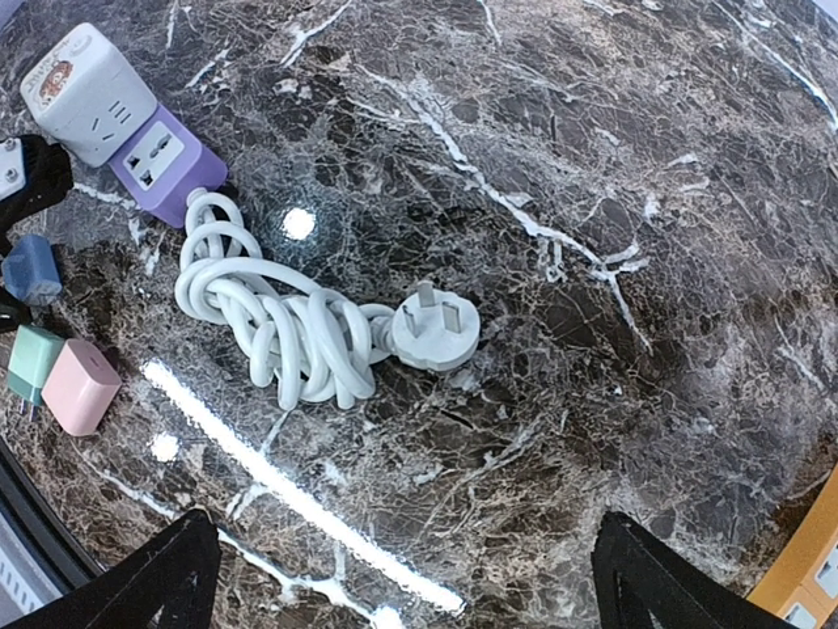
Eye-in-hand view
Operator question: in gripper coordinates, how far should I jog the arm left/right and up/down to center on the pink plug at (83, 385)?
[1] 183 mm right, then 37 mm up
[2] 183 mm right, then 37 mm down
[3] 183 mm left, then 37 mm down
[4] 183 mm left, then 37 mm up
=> [3] 183 mm left, then 37 mm down
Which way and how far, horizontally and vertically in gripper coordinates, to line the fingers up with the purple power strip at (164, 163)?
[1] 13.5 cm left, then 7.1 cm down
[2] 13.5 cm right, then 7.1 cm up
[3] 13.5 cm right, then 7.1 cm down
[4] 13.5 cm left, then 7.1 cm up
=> [4] 13.5 cm left, then 7.1 cm up
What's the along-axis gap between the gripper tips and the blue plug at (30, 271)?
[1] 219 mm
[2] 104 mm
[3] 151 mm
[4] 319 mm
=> [3] 151 mm
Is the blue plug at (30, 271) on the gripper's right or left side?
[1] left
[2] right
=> [1] left
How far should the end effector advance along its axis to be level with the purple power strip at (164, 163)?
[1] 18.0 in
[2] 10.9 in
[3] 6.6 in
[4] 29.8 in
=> [3] 6.6 in
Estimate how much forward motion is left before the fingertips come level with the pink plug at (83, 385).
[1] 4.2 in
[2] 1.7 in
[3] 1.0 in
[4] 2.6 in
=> [1] 4.2 in
